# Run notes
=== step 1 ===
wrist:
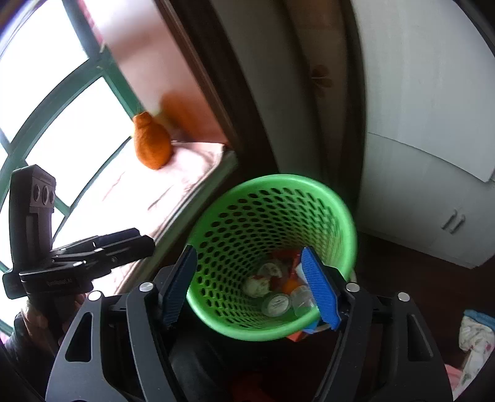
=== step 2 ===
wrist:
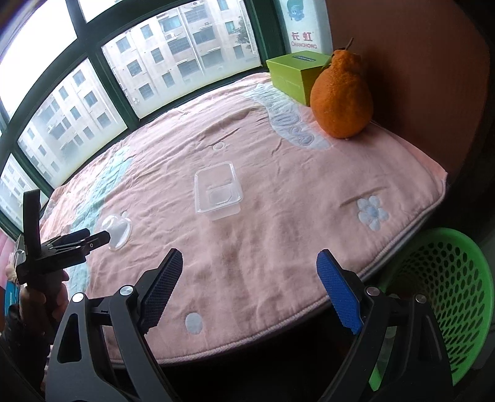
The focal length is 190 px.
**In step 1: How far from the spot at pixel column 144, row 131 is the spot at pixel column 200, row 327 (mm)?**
around 447 mm

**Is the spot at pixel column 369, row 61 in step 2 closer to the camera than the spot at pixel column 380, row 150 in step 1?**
yes

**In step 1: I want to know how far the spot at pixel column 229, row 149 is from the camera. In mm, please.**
around 362 mm

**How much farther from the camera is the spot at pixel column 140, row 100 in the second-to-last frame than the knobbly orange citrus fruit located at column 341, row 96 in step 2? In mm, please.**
199 mm

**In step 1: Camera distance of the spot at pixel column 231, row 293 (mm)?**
around 354 mm

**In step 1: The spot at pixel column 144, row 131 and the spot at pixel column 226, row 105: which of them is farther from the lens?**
the spot at pixel column 144, row 131

